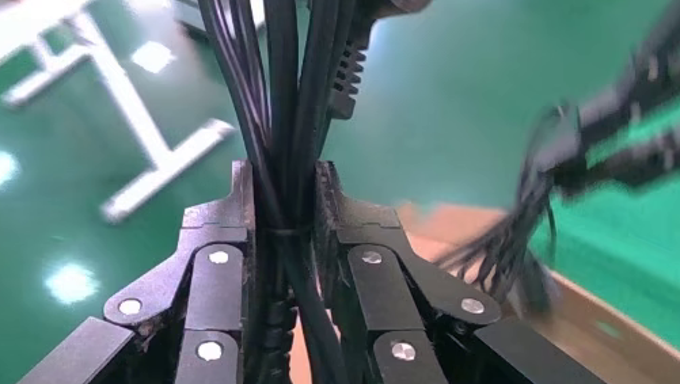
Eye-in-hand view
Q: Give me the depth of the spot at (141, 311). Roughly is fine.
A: About 10 cm.
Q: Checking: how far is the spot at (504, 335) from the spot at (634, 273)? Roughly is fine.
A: About 53 cm.
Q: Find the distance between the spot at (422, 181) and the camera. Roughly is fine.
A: About 132 cm.
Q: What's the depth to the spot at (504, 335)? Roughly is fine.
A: About 11 cm.
